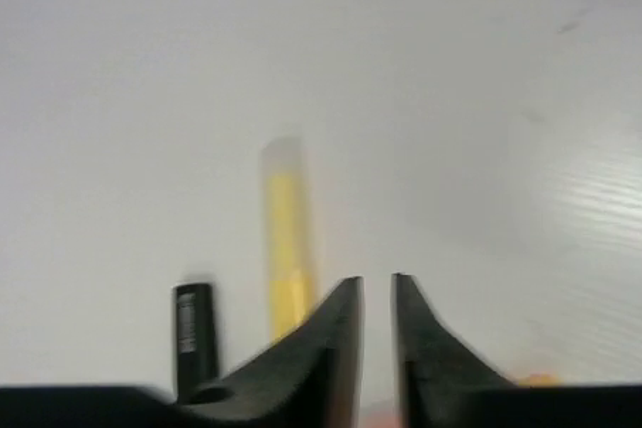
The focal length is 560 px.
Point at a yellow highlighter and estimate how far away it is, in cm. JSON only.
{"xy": [291, 268], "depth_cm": 29.3}
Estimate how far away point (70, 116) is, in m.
0.362
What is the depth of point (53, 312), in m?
0.346
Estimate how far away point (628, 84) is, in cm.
27.6
